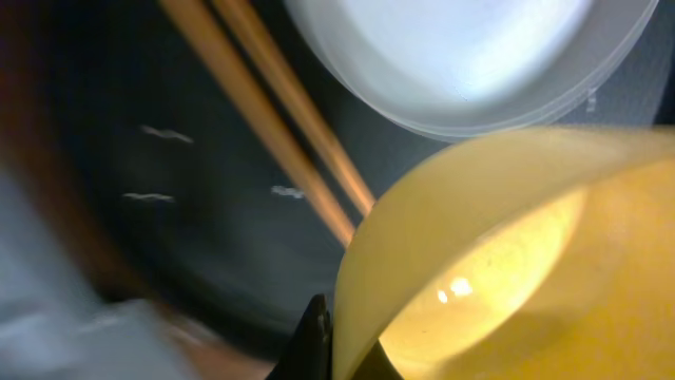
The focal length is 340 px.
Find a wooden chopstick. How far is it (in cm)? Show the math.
Location: (228, 78)
Edges: (249, 125), (272, 107)
Size in the image = sqrt((272 - 249)^2 + (125 - 107)^2) = 29 px
Actual size: about 1.6 cm
Depth = focal length * actual size / size in the image = 340 * 1.6 / 29 = 18.8 cm
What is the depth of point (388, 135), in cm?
19.9
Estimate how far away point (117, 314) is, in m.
0.201
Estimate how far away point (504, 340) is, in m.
0.134
